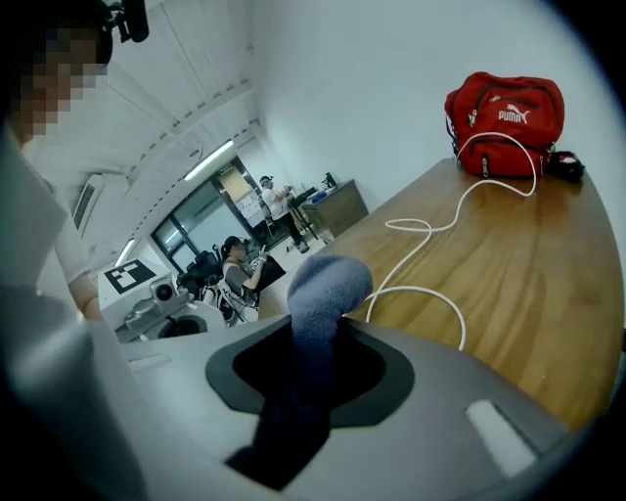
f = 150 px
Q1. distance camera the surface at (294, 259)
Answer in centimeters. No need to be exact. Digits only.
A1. 276

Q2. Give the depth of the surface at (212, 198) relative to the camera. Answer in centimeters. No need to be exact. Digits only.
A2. 380

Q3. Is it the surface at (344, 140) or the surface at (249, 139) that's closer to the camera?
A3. surface at (344, 140)

